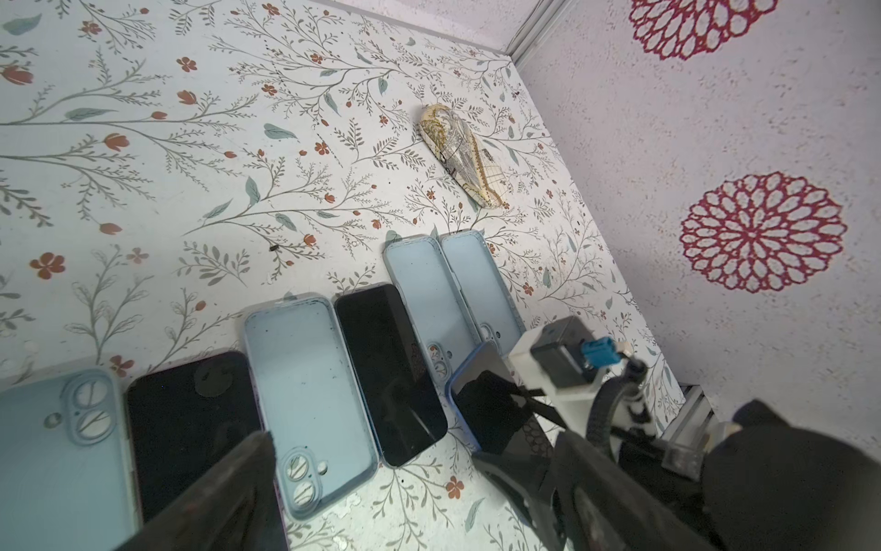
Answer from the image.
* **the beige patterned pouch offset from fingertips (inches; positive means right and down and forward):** [2.1, -1.4, 14.5]
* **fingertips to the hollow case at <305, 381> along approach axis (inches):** 4.9
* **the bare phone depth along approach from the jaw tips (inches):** 6.0
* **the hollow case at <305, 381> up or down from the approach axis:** down
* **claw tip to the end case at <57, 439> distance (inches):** 9.0
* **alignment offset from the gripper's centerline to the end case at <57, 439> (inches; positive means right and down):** [-8.2, 2.9]
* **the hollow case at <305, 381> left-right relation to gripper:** left
